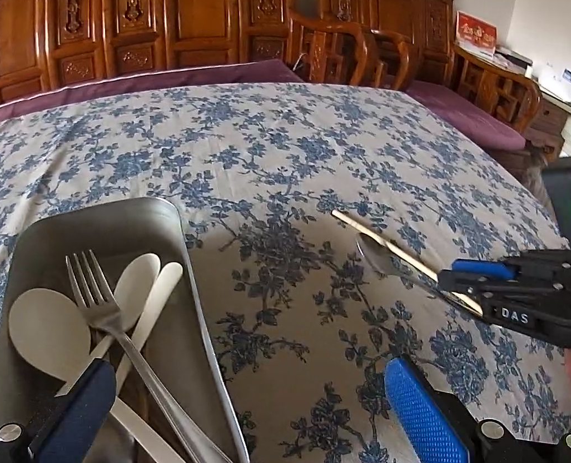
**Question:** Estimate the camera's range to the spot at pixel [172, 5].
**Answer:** 96.7 centimeters

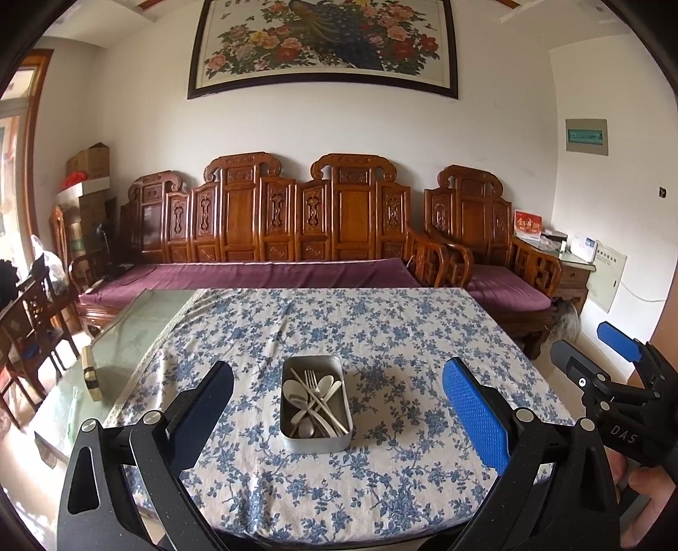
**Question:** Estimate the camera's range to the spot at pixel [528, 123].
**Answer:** 128.3 centimeters

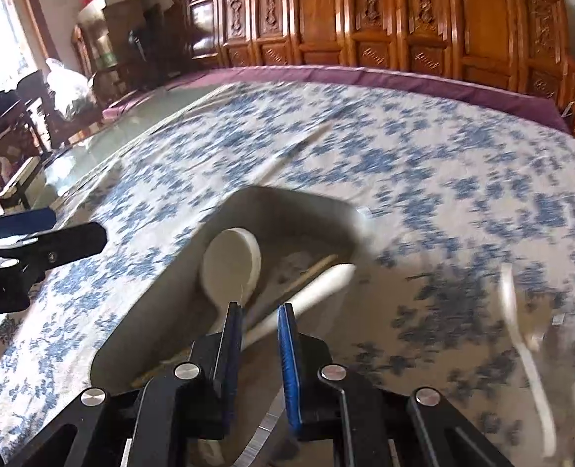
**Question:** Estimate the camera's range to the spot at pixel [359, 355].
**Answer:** 19.4 centimeters

